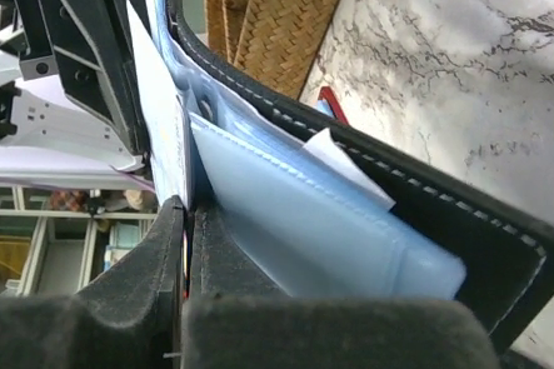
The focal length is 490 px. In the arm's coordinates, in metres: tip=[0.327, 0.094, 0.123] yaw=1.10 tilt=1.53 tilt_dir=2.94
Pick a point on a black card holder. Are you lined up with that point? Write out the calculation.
Black card holder: at (519, 259)
Spot straight below the gripper: (528, 219)
Offset right in the image ≈ 0.072 m
Offset up in the image ≈ -0.029 m
Image right, in the arm's axes = (cos(yaw), sin(yaw)) = (cos(1.10), sin(1.10)) = (0.454, 0.891)
Image up, in the arm's axes = (-sin(yaw), cos(yaw)) = (-0.891, 0.454)
Move = offset right · image right + offset up · image up = 0.072 · (0.454, 0.891) + (-0.029) · (-0.891, 0.454) = (0.059, 0.051) m
Goal = tip + move = (0.327, 0.094) + (0.059, 0.051) = (0.386, 0.145) m
Distance to move = √(0.059² + 0.051²) = 0.078 m
Lined up (within 0.02 m)? 0.078 ≥ 0.02, so no
